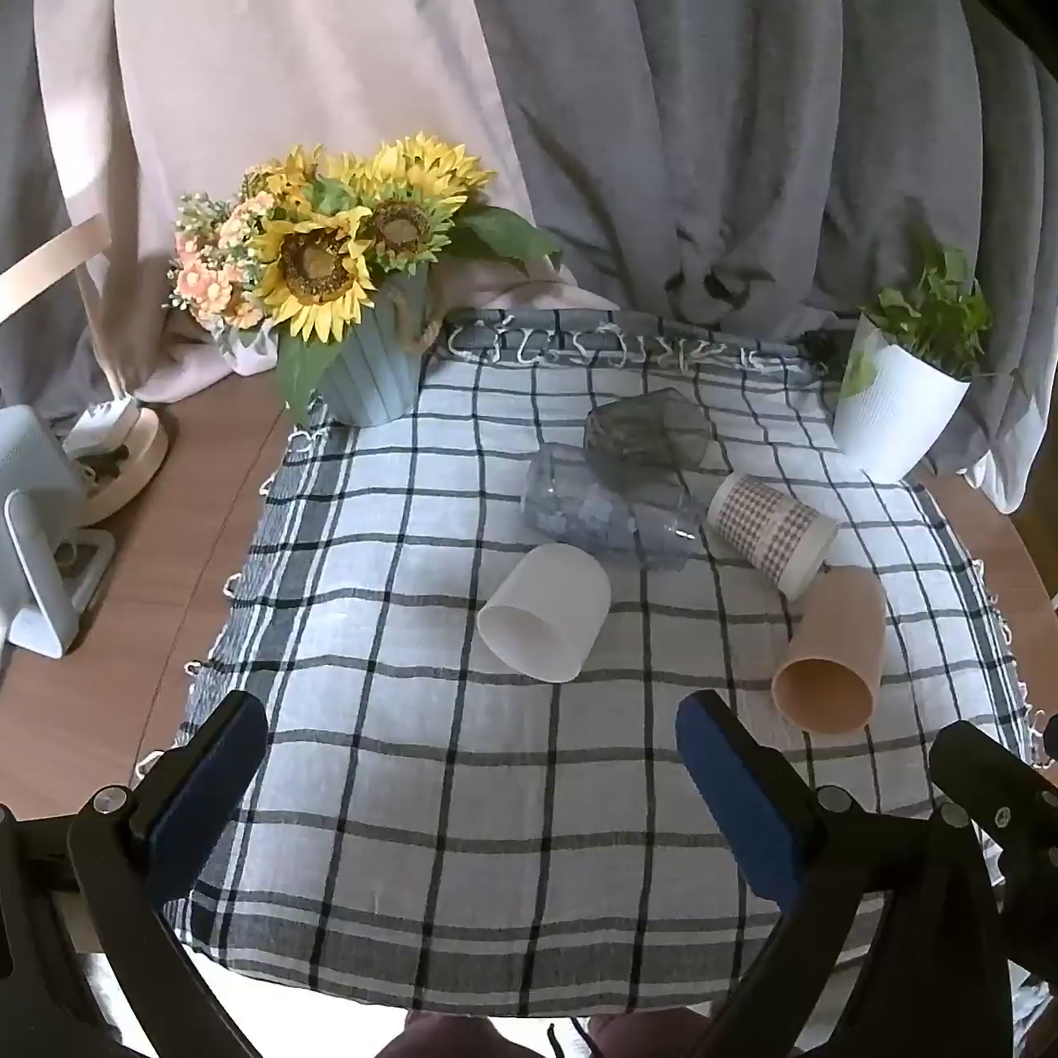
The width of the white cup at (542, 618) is 6 cm.
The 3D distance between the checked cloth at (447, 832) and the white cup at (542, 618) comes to 13 cm.
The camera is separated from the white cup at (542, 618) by 26 cm.
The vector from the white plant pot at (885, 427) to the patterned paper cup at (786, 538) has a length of 24 cm.
